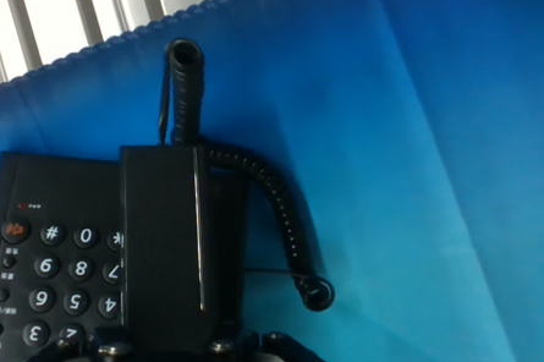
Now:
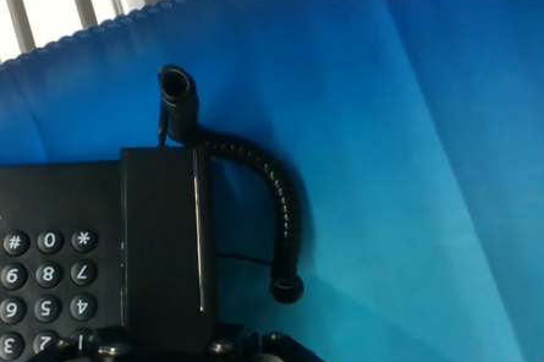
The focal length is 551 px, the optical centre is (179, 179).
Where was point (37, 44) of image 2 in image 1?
[44, 61]
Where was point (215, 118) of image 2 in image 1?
[220, 131]
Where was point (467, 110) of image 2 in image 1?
[466, 124]
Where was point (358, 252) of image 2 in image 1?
[359, 263]
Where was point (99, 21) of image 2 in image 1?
[105, 37]
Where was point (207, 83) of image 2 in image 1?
[211, 98]
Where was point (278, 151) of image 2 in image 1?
[280, 164]
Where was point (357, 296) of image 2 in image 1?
[357, 305]
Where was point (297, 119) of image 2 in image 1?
[299, 132]
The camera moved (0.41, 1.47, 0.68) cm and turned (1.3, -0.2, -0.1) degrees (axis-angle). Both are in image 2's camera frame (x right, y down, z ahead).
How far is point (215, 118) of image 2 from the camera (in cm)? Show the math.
Match in image 1: (220, 131)
Lens distortion: small
Without the rotation = (220, 131) rotated by (-1.3, 0.2, 0.1) degrees = (222, 144)
Shift in y = 144 - 118 = 26 px
Pixels from centre = 144 - 179 = -35 px
Depth = (focal length × move down - pixels from centre × move ahead) / shift = (551 × 1.47 - (-35) × 0.68) / 26 = (809.97 - (-23.8)) / 26 = 833.77 / 26 = 32.1 cm
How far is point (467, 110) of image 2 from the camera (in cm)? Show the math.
Match in image 1: (466, 124)
Lens distortion: small
Without the rotation = (466, 124) rotated by (-1.3, 0.2, 0.1) degrees = (468, 137)
Shift in y = 137 - 110 = 27 px
Pixels from centre = 137 - 179 = -42 px
Depth = (focal length × move down - pixels from centre × move ahead) / shift = (551 × 1.47 - (-42) × 0.68) / 27 = (809.97 - (-28.56)) / 27 = 838.53 / 27 = 31.1 cm
